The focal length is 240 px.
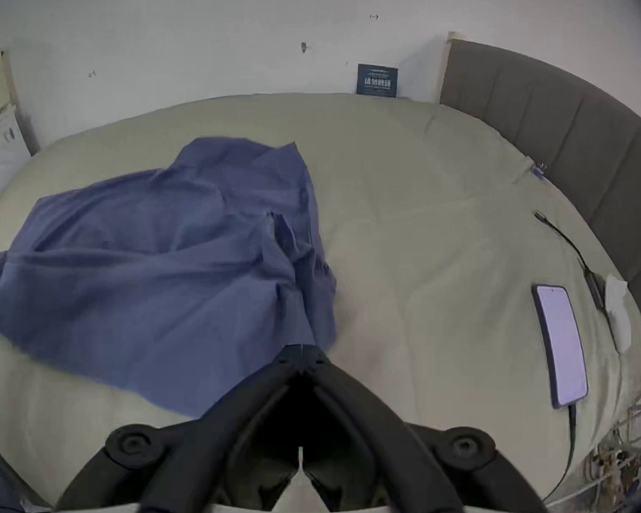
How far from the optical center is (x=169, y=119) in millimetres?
567

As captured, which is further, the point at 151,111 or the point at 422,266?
the point at 151,111

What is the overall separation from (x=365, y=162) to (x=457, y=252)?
21.2 centimetres

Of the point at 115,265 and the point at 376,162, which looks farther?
the point at 376,162

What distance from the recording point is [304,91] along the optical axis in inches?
32.57

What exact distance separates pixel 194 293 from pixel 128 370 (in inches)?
3.76

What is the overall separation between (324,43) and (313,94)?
9.42 inches

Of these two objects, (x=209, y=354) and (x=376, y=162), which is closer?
(x=209, y=354)

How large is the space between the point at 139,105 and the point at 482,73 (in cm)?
136.3

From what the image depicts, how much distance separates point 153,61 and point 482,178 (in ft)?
3.90

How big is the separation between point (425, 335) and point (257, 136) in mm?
462

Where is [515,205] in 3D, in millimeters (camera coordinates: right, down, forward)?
(347, -83, 330)

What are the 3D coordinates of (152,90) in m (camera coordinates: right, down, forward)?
(-0.707, -0.699, 0.685)

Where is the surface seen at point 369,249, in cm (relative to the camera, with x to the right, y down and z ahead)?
(5.5, -0.7, 26.3)

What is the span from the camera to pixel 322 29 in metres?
0.63

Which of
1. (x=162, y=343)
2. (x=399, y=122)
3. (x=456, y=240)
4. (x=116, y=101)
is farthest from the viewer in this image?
(x=116, y=101)

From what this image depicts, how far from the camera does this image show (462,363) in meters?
0.18

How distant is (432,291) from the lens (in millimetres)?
232

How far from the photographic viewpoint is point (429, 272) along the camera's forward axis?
9.72 inches

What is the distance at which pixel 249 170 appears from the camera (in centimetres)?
31.8

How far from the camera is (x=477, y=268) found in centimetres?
25.1

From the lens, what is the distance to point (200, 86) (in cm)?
73.3

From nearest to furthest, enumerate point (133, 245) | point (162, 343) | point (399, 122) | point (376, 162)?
point (162, 343)
point (133, 245)
point (376, 162)
point (399, 122)
